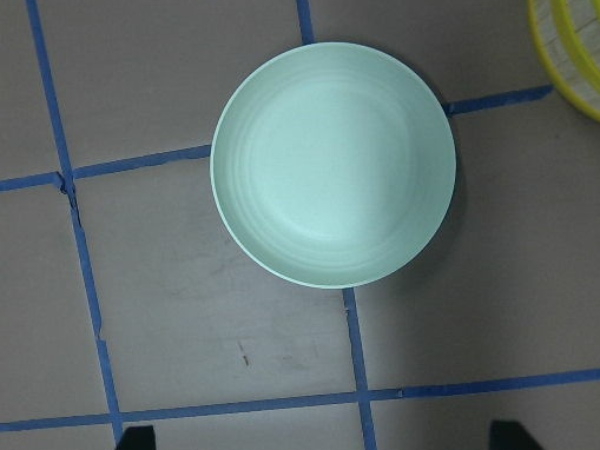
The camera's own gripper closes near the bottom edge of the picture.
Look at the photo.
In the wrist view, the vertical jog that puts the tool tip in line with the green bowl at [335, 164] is 4 inches up.
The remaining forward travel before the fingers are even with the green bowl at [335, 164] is 13 inches.
